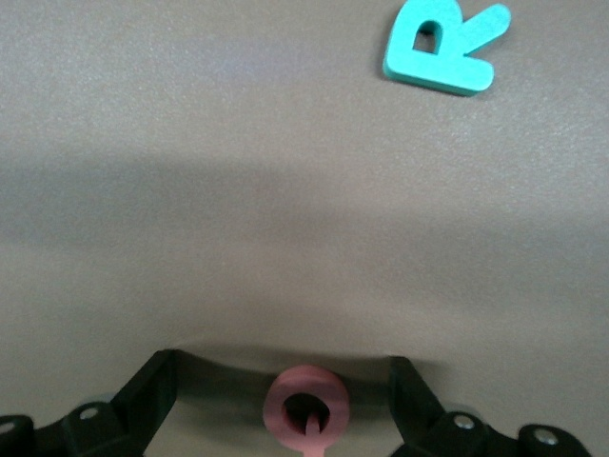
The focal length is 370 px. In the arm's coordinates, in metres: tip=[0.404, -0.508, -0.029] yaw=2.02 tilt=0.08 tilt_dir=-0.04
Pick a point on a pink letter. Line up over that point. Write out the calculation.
Pink letter: pixel (306, 414)
Spot straight below the gripper: (284, 372)
Offset right in the picture ≈ 0.011 m
Offset up in the picture ≈ -0.005 m
Picture right, in the arm's axes = (cos(yaw), sin(yaw)) = (cos(2.02), sin(2.02)) = (-0.434, 0.901)
Picture up, in the arm's axes = (-sin(yaw), cos(yaw)) = (-0.901, -0.434)
Move = offset right × picture right + offset up × picture up = 0.011 × (-0.434, 0.901) + (-0.005) × (-0.901, -0.434) = (0.000, 0.012) m
New position = tip + move = (0.404, -0.508) + (0.000, 0.012) = (0.404, -0.496) m
Length of the move = √(0.000² + 0.012²) = 0.012 m
Lined up before the move (within 0.02 m)? 0.012 < 0.02, so yes
